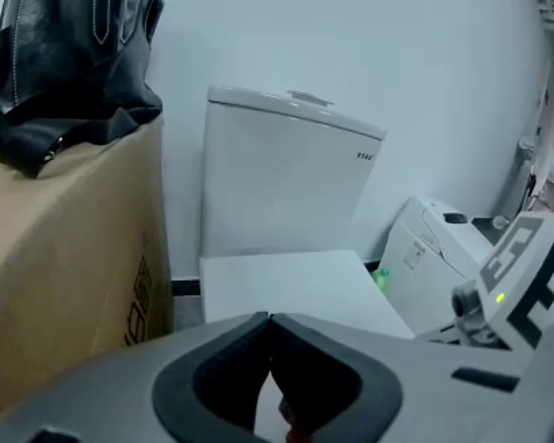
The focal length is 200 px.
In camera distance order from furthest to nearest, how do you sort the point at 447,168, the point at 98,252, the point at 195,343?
the point at 447,168, the point at 98,252, the point at 195,343

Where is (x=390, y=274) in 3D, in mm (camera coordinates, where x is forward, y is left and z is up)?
(850, -516, -240)

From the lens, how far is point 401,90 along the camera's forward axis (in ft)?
1.826

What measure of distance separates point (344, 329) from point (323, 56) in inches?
23.42

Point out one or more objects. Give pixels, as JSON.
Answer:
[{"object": "black handbag", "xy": [76, 30]}, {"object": "cardboard box", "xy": [15, 267]}]

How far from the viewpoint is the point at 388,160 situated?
0.701 m

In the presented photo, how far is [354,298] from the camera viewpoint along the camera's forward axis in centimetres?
37.3

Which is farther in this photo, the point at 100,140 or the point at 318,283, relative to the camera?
the point at 318,283

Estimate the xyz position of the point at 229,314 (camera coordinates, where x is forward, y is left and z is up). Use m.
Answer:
(0.287, 0.070, -0.141)

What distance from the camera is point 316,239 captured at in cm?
47.3

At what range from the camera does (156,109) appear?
29.1cm

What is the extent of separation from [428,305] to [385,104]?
2.473 ft

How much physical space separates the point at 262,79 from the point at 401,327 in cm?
61.8

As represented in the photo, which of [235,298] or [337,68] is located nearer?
[235,298]

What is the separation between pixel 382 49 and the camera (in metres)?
0.462

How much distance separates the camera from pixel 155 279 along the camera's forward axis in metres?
0.376

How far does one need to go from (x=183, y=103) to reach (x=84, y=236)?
408mm

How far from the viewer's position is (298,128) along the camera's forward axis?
1.031 feet
